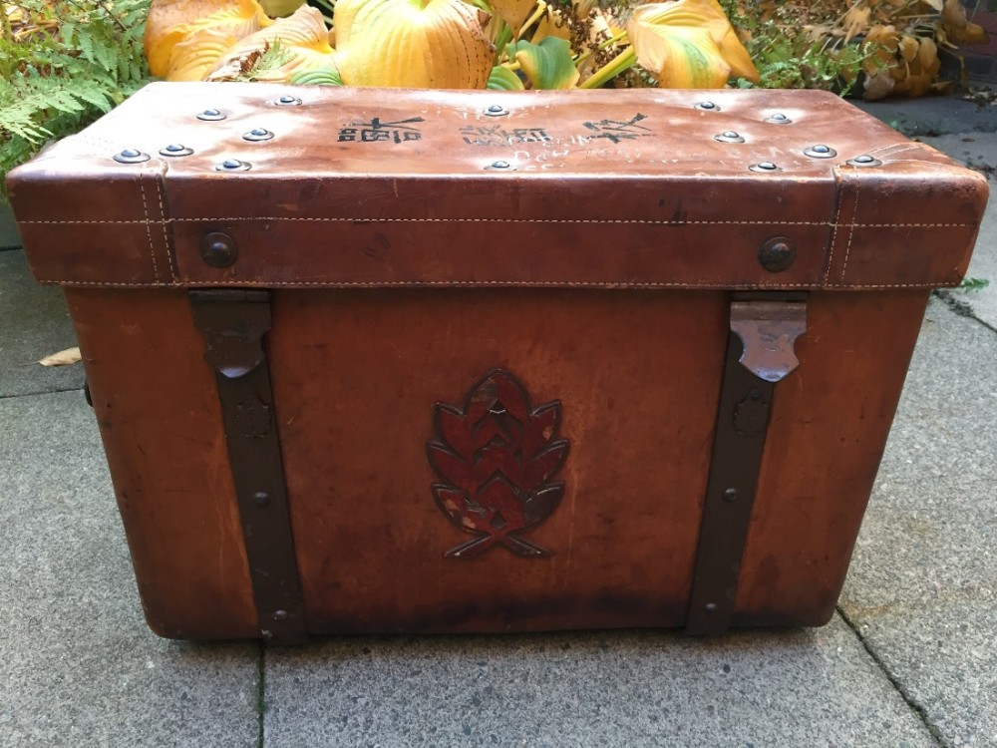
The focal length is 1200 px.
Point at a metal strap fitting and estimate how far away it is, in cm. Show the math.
Location: (255, 454)
Edge pixels: (225, 289), (285, 642)
Size in pixels = √((285 − 225)² + (642 − 289)²) = 358 px
True size ≈ 26.7 cm
Distance = focal length × true size ÷ size in pixels = 1200 × 26.7 ÷ 358 = 89.5 cm
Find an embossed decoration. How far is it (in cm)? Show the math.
Location: (497, 465)
Edge pixels: (497, 543), (498, 369)
Size in pixels = √((498 − 497)² + (543 − 369)²) = 174 px
True size ≈ 13.3 cm
Distance = focal length × true size ÷ size in pixels = 1200 × 13.3 ÷ 174 = 91.7 cm
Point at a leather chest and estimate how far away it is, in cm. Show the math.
Location: (491, 349)
Edge pixels: (86, 349), (916, 335)
Size in pixels = √((916 − 86)² + (349 − 335)²) = 830 px
True size ≈ 61.7 cm
Distance = focal length × true size ÷ size in pixels = 1200 × 61.7 ÷ 830 = 89.2 cm
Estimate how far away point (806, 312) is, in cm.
86.8
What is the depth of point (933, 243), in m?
0.84
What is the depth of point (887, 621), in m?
1.04
